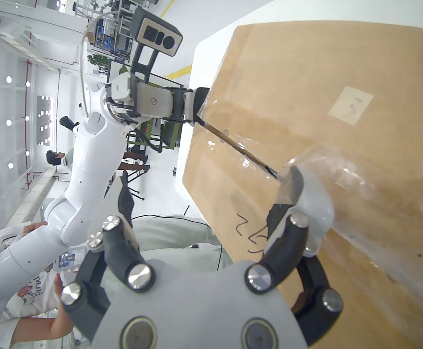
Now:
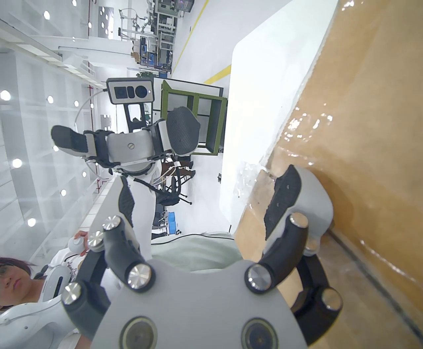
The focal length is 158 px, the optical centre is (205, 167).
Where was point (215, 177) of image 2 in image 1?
[169, 172]
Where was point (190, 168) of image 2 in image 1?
[144, 163]
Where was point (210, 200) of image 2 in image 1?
[164, 195]
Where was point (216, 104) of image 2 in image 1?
hidden
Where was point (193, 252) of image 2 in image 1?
[147, 232]
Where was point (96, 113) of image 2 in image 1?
[31, 93]
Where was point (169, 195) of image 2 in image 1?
hidden
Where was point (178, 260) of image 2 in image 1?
hidden
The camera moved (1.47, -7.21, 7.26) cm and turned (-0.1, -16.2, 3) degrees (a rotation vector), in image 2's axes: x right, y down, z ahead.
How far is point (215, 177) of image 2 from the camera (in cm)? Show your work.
Match in image 1: (169, 172)
Lens distortion: small
Without the rotation = (169, 172) rotated by (0.1, 16.2, -3) degrees = (215, 172)
Parallax in y = 172 - 177 = -5 px, too small to triangulate
Estimated depth ~ 226.6 cm
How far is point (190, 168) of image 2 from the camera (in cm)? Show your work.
Match in image 1: (144, 163)
Lens distortion: small
Without the rotation = (144, 163) rotated by (0.1, 16.2, -3) degrees = (191, 165)
Parallax in y = 165 - 168 = -3 px, too small to triangulate
Estimated depth ~ 338.4 cm
